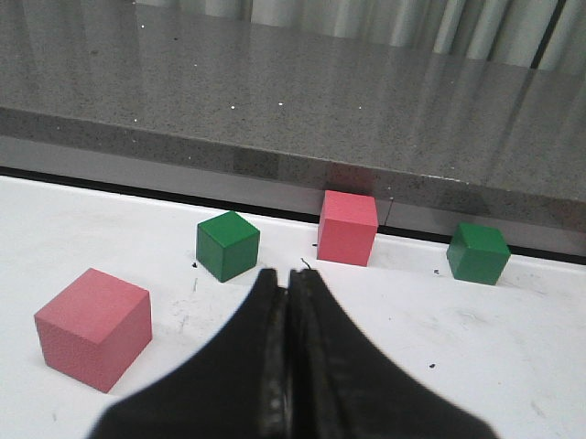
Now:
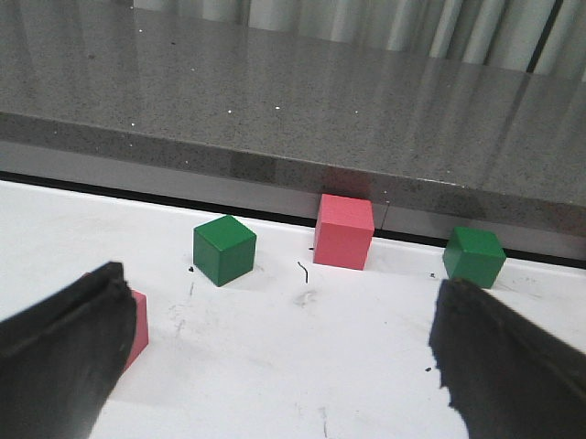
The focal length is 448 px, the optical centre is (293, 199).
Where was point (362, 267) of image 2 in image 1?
[365, 263]
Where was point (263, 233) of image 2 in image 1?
[266, 229]
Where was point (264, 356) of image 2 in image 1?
hidden
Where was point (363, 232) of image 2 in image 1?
[367, 229]
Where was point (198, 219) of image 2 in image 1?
[201, 216]
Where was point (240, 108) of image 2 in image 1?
[243, 104]
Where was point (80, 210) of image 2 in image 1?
[83, 206]
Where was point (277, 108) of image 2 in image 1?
[280, 104]
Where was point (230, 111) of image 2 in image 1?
[233, 106]
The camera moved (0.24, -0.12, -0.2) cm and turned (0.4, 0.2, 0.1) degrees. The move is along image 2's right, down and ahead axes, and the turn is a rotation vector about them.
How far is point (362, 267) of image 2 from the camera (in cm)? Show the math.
Same point in image 1: (365, 263)
Lens distortion: small
Without the rotation = (365, 263) rotated by (-0.4, -0.2, -0.1) degrees = (364, 266)
Shift in x = 364 - 362 = 2 px, too small to triangulate
Depth by eye: about 51.8 cm
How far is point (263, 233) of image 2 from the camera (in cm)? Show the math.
Same point in image 1: (266, 229)
Lens distortion: small
Without the rotation = (266, 229) rotated by (-0.4, -0.2, -0.1) degrees = (264, 232)
Shift in x = 264 - 263 = 1 px, too small to triangulate
Depth by eye: about 55.3 cm
